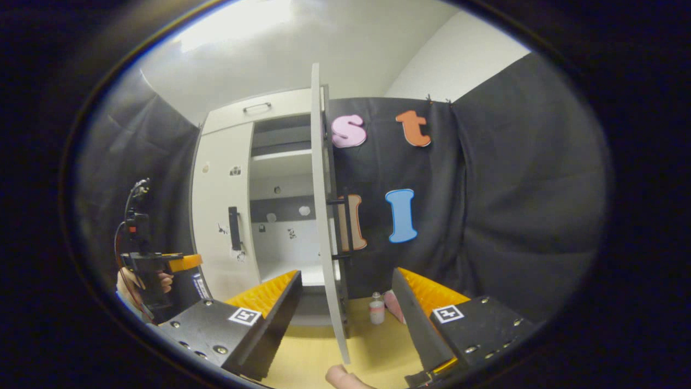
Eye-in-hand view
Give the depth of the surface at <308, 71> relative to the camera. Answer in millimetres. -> 1573
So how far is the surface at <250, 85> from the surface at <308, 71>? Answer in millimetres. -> 755
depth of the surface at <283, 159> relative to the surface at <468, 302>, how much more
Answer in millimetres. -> 496
